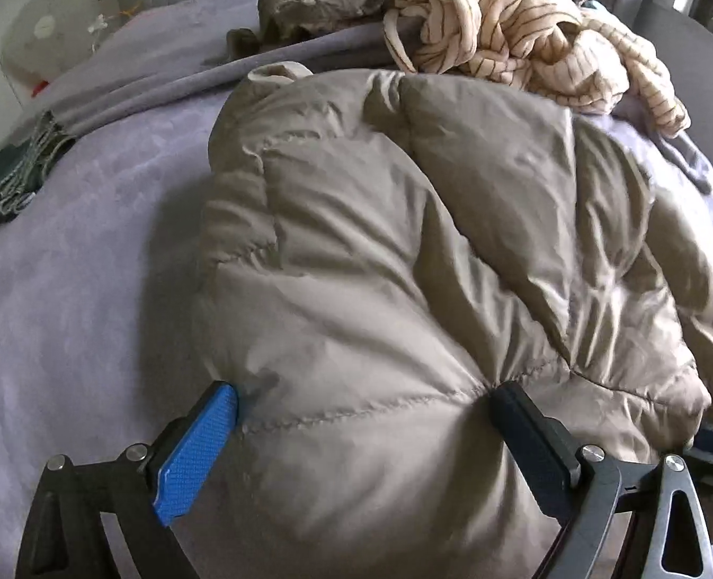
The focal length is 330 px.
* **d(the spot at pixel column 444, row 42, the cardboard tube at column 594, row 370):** no cardboard tube in this image
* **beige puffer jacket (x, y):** column 414, row 274
